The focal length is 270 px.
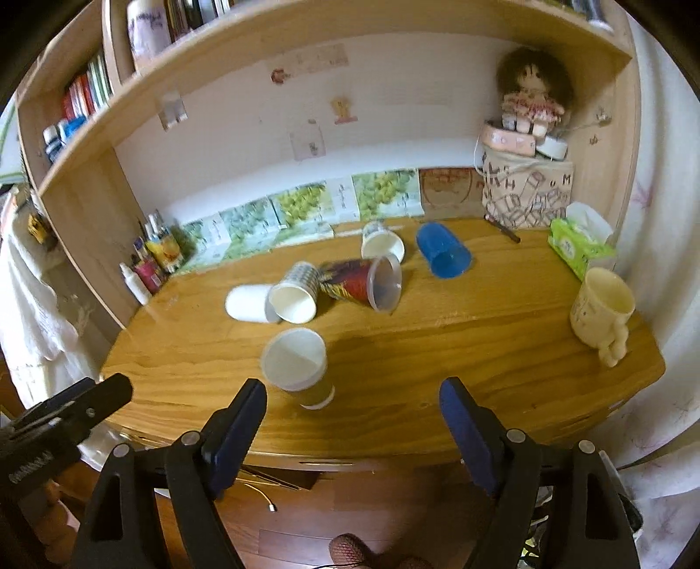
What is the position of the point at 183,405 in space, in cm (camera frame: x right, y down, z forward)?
(-27.2, 15.2, 34.7)

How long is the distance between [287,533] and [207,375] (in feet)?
2.690

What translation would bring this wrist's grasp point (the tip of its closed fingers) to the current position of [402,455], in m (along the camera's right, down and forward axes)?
(0.051, 0.122, 0.132)

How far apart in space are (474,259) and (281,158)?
480 millimetres

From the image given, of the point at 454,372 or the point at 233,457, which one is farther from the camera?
the point at 454,372

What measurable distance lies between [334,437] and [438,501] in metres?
0.771

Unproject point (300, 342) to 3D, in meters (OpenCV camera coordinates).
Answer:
(-0.059, 0.037, 0.290)

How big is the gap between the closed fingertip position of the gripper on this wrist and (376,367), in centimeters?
22.0

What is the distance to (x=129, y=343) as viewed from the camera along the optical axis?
487 mm

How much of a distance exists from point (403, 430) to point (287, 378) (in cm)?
14.0

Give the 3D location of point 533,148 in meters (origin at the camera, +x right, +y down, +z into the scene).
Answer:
(0.368, -0.333, 0.392)

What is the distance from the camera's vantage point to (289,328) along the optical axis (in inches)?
16.67

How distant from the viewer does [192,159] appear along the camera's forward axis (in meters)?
0.520

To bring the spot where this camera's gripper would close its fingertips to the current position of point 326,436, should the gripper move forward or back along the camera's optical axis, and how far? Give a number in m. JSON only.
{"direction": "forward", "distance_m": 0.161}

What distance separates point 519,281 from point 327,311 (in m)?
0.331

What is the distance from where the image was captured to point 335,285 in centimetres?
39.8

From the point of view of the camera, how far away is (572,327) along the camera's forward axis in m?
0.310

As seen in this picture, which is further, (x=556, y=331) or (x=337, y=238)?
(x=337, y=238)

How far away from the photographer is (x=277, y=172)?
1.873 ft

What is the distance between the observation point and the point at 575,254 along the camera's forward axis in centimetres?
36.2

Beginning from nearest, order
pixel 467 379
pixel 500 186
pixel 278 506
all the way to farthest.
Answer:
pixel 467 379, pixel 500 186, pixel 278 506

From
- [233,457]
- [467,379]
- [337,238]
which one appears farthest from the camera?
[337,238]

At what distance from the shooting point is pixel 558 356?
0.946ft

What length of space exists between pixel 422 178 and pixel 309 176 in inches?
10.62

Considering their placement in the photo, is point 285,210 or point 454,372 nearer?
point 454,372

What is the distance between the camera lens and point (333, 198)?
0.623 m

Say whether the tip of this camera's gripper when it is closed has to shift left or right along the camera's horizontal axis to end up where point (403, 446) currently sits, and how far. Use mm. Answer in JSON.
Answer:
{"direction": "right", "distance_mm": 52}
